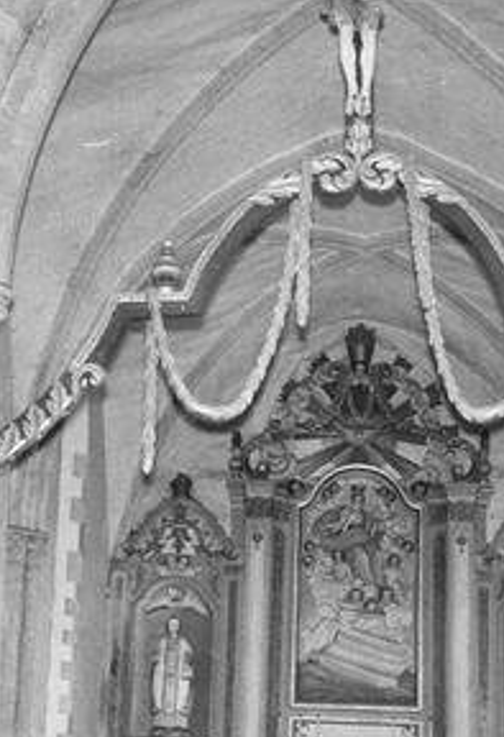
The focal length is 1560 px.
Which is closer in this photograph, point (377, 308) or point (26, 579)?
point (26, 579)

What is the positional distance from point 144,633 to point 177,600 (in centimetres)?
54

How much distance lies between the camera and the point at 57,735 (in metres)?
15.7

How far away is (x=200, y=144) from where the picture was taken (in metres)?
14.4

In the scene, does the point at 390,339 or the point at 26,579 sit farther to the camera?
the point at 390,339

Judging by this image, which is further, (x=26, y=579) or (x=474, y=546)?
(x=474, y=546)

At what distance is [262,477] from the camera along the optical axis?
17.9m

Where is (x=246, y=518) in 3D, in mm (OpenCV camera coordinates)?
(-59, 1720, 17890)

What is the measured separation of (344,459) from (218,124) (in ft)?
17.0

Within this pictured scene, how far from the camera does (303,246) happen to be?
334 inches

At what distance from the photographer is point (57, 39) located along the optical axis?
9.61m

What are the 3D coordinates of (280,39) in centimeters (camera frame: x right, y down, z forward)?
(24, -280, 1347)

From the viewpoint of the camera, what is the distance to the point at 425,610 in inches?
694

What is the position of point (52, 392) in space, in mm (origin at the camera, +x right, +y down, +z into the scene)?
(-1048, 130, 8256)

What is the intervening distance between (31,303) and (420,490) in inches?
229

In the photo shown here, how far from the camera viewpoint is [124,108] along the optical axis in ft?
44.1

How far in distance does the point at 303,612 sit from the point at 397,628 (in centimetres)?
110

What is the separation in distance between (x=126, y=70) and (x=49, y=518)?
4.64 m

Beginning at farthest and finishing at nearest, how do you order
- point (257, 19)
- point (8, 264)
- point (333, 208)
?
point (333, 208) > point (257, 19) > point (8, 264)

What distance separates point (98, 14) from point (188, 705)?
9836mm

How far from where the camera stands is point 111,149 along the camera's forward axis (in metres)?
13.6

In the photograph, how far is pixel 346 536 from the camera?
59.2 feet

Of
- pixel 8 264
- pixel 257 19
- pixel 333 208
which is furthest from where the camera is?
pixel 333 208
